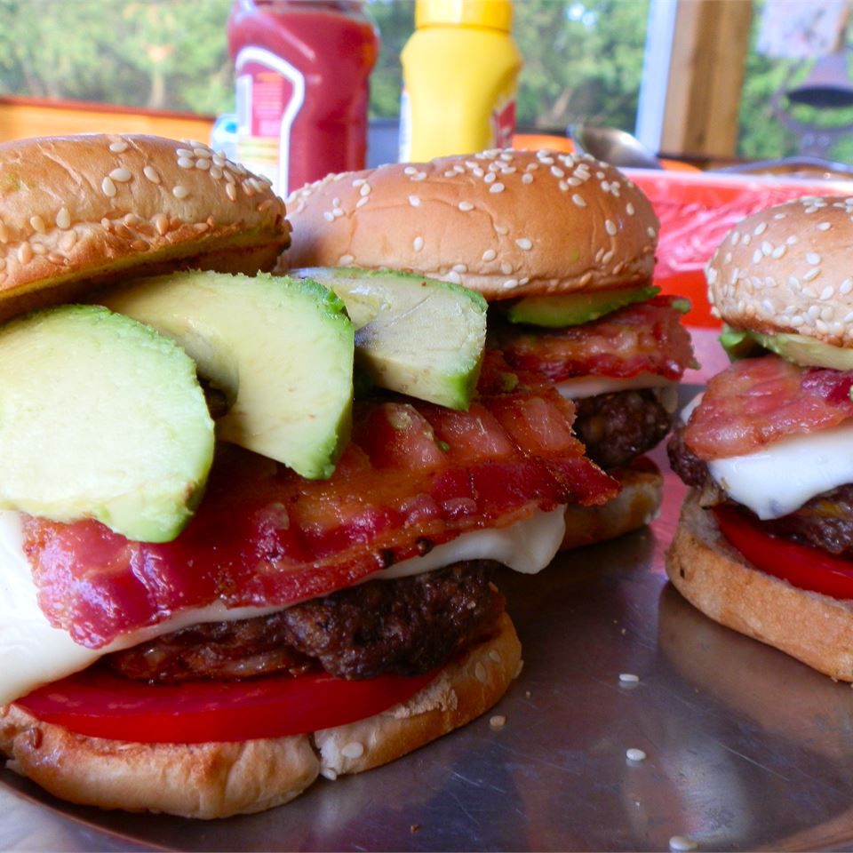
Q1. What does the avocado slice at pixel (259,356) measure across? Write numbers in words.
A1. three centimetres

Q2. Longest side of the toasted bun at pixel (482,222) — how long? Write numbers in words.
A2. ten centimetres

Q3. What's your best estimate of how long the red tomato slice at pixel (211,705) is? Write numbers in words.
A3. eight centimetres

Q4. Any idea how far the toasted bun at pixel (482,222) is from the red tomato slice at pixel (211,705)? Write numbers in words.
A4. fifteen centimetres

